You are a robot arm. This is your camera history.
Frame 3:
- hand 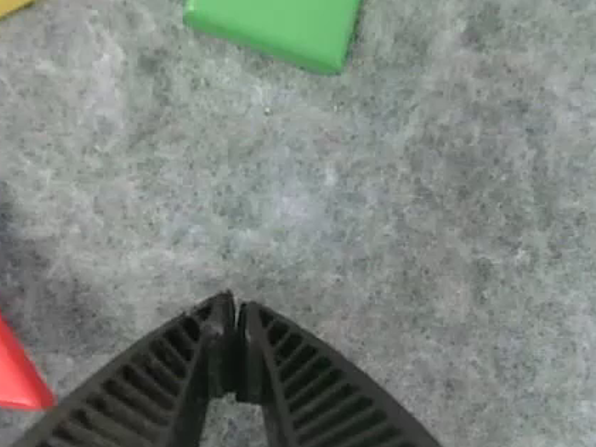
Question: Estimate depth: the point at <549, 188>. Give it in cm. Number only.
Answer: 15.1

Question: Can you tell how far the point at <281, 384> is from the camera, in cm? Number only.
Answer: 10.1

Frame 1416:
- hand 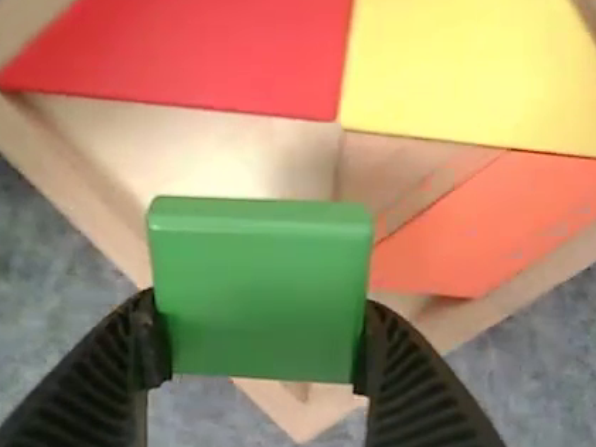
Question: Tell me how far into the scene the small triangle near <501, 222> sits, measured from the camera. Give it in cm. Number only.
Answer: 13.7

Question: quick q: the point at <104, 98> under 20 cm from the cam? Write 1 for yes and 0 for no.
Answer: 1

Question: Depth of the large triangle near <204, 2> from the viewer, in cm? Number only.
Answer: 11.7

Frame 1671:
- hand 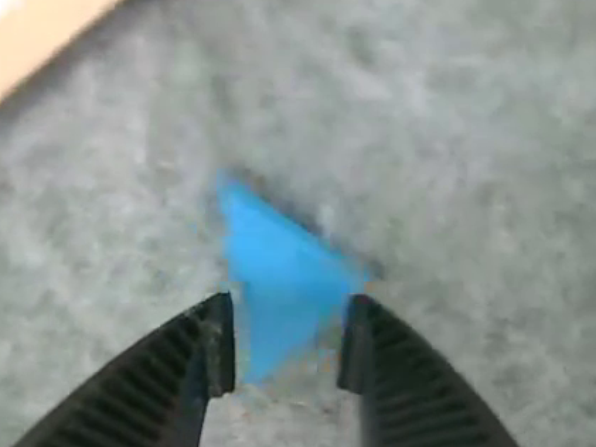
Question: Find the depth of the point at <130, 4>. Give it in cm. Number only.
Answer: 10.8

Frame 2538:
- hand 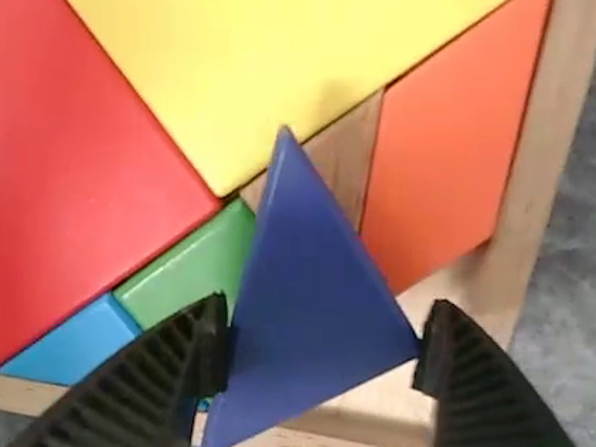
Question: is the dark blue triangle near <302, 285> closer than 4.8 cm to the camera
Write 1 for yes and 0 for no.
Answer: 0

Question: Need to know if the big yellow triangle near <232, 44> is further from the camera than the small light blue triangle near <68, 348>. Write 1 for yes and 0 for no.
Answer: 0

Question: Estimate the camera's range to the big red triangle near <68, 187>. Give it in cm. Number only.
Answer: 12.6

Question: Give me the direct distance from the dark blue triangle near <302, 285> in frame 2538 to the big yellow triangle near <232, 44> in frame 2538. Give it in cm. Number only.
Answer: 4.5

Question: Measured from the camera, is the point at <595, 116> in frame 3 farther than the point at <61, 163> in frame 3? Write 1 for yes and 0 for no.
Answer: 1

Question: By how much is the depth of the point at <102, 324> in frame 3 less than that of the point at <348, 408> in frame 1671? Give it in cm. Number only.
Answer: 2.0

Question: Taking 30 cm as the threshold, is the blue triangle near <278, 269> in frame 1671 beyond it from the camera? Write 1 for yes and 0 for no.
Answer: 0

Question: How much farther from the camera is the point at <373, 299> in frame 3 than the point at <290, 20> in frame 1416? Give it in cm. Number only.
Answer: 2.1

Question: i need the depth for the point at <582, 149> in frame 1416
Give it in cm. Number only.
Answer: 13.1

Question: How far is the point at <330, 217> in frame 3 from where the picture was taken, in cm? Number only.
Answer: 13.9

